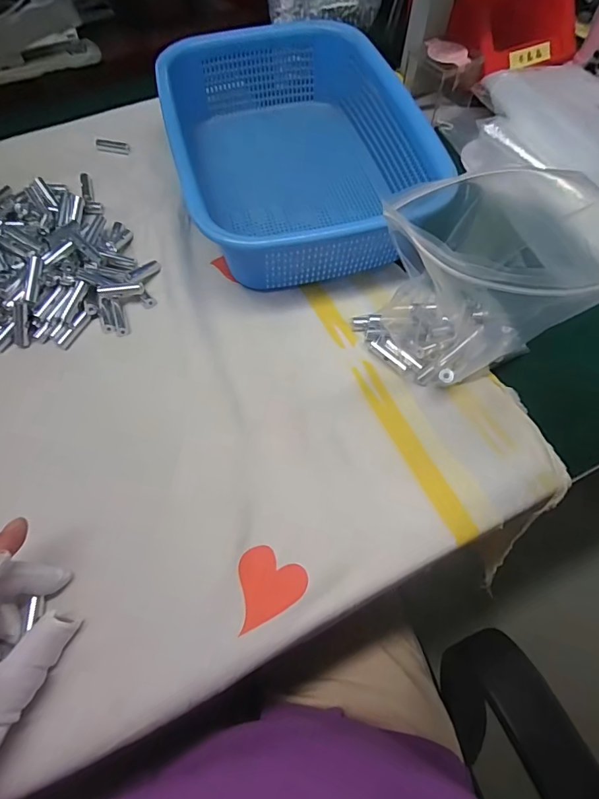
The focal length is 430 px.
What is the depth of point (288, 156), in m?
0.36
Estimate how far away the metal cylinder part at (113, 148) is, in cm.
44.8
